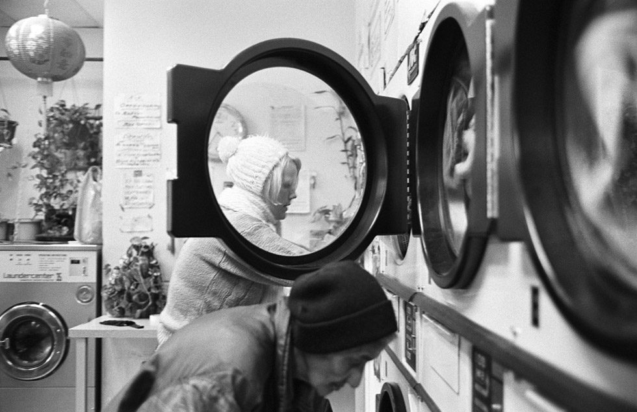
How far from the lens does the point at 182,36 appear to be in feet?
13.0

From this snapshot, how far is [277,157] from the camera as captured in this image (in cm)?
180

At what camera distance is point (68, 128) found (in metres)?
4.62

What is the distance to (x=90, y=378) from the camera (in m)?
3.83

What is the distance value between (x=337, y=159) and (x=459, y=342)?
2.26m

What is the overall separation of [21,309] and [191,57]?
204cm

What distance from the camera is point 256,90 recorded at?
2.07m

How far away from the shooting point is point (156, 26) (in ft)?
13.0

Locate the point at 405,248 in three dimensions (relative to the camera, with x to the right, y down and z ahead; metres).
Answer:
(0.27, 0.13, 1.78)

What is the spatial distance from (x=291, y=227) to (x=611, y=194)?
6.77ft

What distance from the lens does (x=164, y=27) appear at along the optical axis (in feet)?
13.0

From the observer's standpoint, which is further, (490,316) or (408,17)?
(408,17)

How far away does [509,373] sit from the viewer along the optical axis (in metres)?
0.84

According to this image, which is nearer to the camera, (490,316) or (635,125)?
(635,125)

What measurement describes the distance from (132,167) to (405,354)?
2.77 metres

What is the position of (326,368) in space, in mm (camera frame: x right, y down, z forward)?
(17, 336, 1204)

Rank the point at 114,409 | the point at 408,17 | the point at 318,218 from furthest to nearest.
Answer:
1. the point at 318,218
2. the point at 408,17
3. the point at 114,409

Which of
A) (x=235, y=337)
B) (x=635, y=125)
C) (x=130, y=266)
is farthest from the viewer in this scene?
(x=130, y=266)

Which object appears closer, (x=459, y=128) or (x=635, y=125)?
(x=635, y=125)

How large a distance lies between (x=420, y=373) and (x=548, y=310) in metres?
0.86

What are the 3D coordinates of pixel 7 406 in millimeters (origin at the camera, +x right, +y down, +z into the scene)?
(-2074, 1337, 3873)

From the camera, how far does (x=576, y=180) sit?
71 cm

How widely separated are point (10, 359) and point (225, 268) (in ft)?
10.0
